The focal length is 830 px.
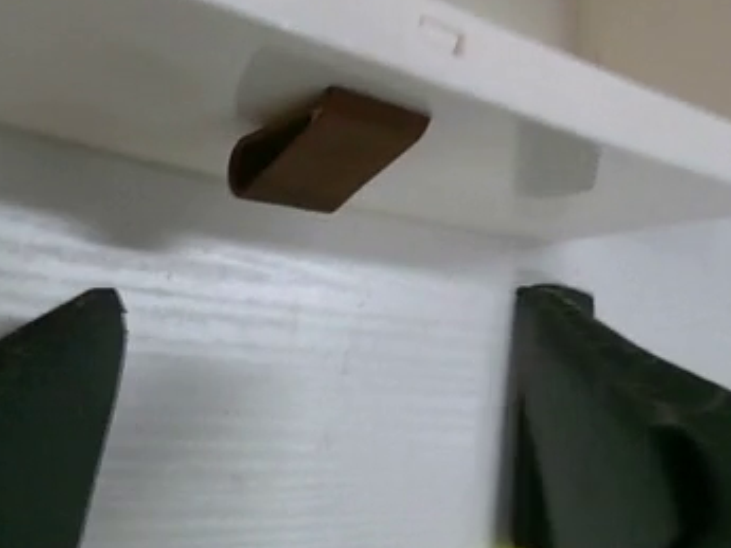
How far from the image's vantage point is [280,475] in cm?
19.0

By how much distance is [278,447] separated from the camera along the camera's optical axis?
19.0 centimetres

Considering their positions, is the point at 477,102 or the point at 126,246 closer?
the point at 477,102

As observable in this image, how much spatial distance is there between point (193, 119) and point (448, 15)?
0.166ft

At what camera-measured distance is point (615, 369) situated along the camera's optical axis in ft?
0.336

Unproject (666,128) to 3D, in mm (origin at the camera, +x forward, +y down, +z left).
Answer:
(157, -28, -57)

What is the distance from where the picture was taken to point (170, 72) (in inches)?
4.90

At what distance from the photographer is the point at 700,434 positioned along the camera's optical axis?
0.267 feet

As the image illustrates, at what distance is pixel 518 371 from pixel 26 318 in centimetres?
13.7

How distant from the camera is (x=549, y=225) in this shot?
0.225 meters

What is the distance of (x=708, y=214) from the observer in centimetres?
20.1

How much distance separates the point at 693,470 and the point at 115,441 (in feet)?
0.403

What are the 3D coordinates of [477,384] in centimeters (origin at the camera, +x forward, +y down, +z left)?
(23.0, 3.0, -3.1)

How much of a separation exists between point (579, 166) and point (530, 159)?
11 mm

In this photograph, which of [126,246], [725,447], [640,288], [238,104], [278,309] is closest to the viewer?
[725,447]

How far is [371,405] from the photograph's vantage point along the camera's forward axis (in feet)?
0.680

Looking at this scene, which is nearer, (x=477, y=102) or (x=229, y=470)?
(x=477, y=102)

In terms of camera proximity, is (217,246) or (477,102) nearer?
(477,102)

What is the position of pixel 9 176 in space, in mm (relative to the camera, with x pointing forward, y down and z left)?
(160, -19, 70)

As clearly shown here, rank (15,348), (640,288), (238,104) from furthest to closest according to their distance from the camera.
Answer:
1. (640,288)
2. (238,104)
3. (15,348)

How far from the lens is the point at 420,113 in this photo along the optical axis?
135 mm

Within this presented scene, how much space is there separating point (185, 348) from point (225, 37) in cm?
8.7
